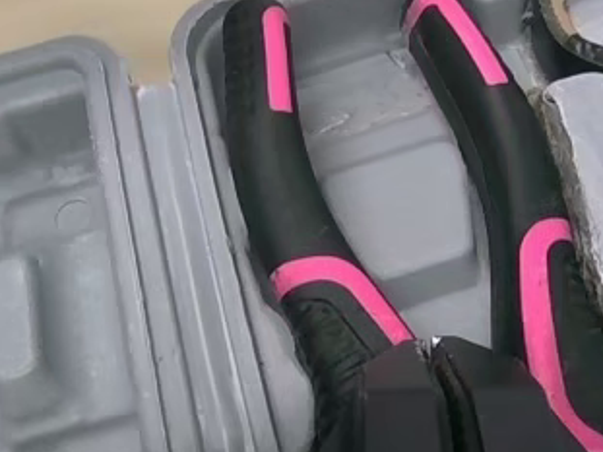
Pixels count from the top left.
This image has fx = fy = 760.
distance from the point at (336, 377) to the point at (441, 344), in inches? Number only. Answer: 0.8
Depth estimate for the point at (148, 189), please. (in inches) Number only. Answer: 5.3
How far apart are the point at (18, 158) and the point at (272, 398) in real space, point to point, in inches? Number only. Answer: 3.0
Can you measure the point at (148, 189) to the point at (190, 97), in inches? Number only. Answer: 0.8
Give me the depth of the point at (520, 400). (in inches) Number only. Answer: 2.9
